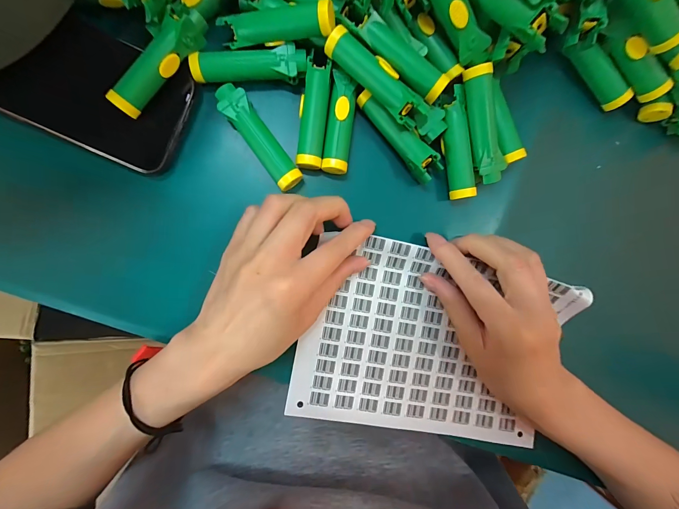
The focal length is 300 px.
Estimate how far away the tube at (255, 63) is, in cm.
21.4
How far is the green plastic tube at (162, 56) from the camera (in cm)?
20.1
